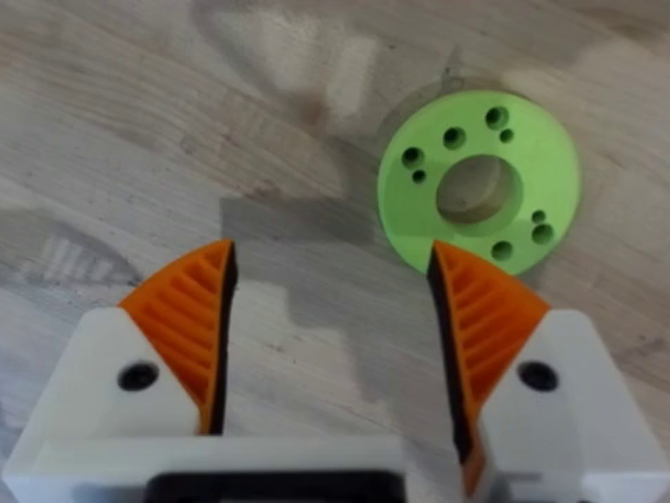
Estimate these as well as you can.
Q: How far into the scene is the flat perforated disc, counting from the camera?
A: 24.1 cm.
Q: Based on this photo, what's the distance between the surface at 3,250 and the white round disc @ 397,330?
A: The camera can't see the white round disc from here.
